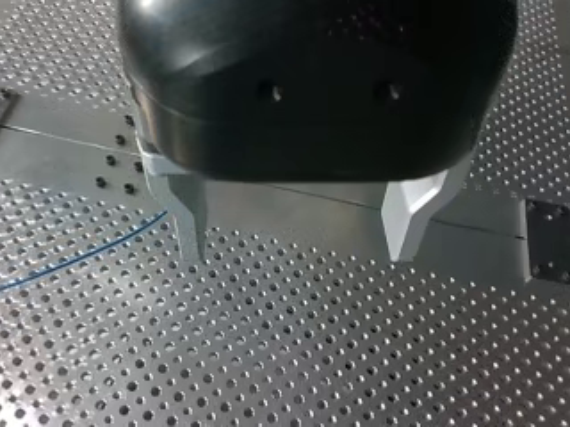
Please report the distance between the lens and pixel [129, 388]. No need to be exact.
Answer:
18 inches.
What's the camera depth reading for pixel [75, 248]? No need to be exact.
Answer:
20 inches.
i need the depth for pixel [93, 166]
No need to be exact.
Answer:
22 inches.
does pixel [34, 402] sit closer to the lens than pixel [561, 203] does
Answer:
Yes.
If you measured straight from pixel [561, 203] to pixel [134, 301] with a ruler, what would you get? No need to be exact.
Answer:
18 inches.
